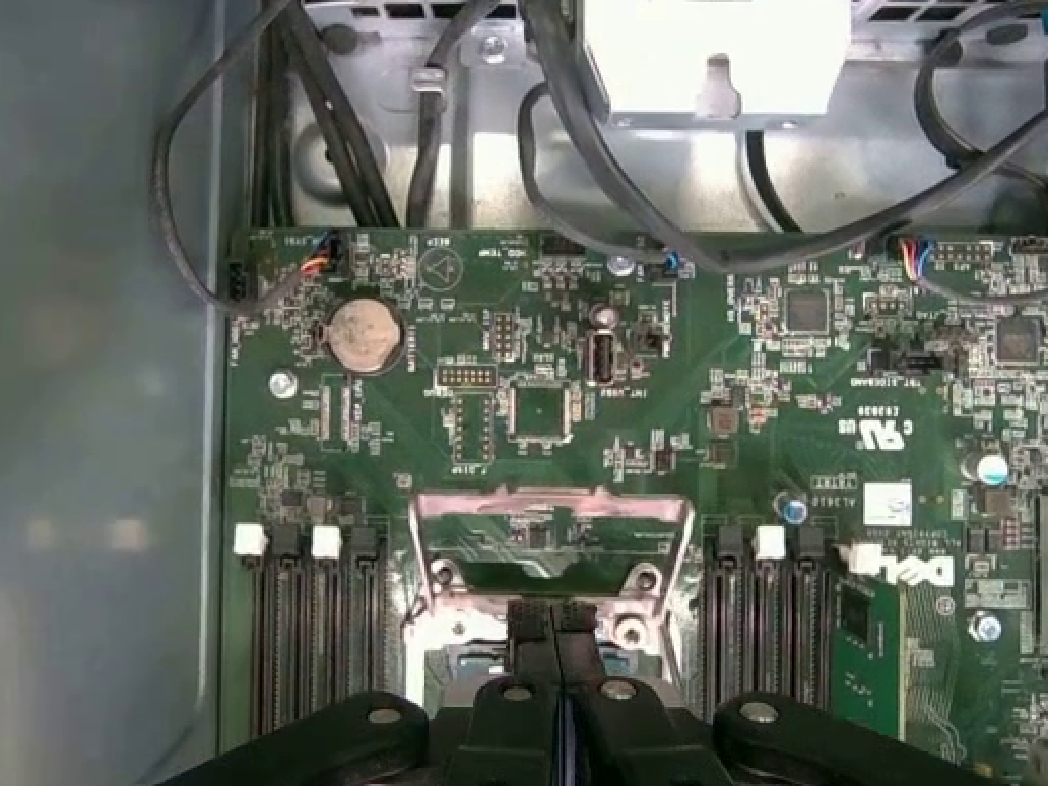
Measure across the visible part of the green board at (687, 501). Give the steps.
Real size ≈ 22.4 cm
Edge pixels: (227, 484), (1034, 515)
Apparent size = √((1034 − 227)² + (515 − 484)²) = 808 px
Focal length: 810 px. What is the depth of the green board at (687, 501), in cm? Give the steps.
Depth = focal length × real size / apparent size = 810 × 22.4 / 808 = 22.5 cm
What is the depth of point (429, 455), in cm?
22.4
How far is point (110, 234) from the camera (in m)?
0.17
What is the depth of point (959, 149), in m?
0.21
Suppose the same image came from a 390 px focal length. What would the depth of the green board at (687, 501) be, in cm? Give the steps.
Depth = focal length × real size / apparent size = 390 × 22.4 / 808 = 10.8 cm
